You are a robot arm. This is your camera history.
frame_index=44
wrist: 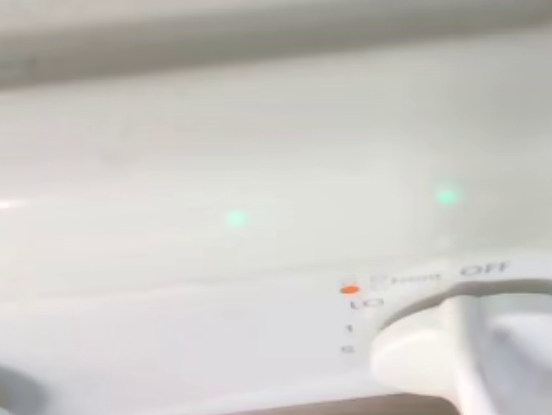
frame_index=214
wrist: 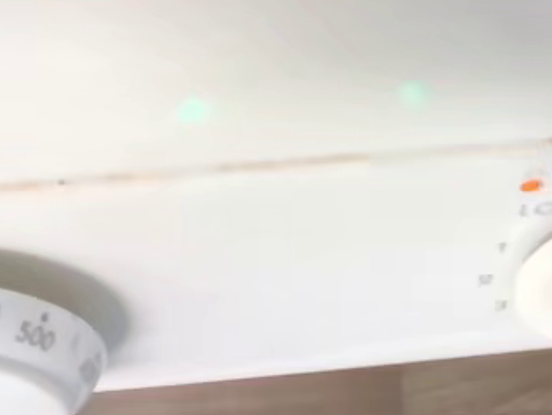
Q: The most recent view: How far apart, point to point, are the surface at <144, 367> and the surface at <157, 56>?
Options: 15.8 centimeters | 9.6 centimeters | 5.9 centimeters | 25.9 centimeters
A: 9.6 centimeters
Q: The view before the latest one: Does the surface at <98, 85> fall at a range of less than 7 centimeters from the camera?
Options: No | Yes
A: No
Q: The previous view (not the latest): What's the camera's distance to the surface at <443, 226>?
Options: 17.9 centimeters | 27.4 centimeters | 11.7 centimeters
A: 17.9 centimeters
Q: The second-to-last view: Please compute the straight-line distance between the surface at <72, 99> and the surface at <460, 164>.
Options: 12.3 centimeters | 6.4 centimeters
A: 6.4 centimeters
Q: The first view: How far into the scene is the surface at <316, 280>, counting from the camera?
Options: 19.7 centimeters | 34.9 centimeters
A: 19.7 centimeters
